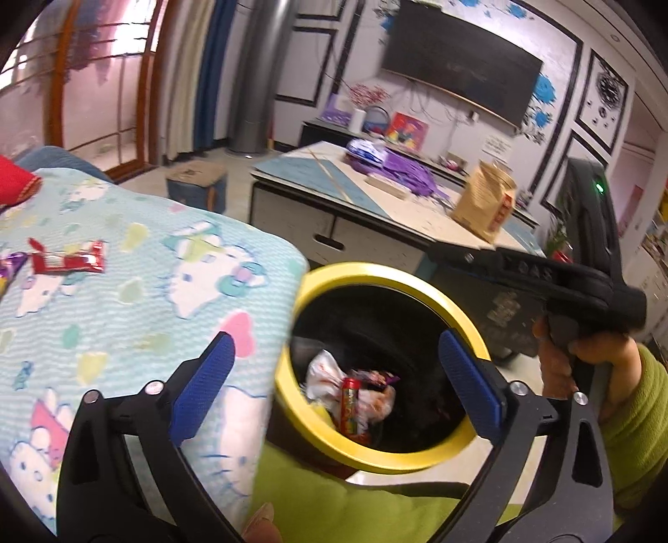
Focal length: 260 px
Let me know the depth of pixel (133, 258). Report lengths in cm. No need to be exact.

19 cm

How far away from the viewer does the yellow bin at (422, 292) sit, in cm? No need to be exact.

36 cm

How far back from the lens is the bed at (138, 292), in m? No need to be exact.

0.16 m

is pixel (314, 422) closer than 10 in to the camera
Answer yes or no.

Yes

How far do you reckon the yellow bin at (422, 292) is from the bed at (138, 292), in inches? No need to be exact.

14 in

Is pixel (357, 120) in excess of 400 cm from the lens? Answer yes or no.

No

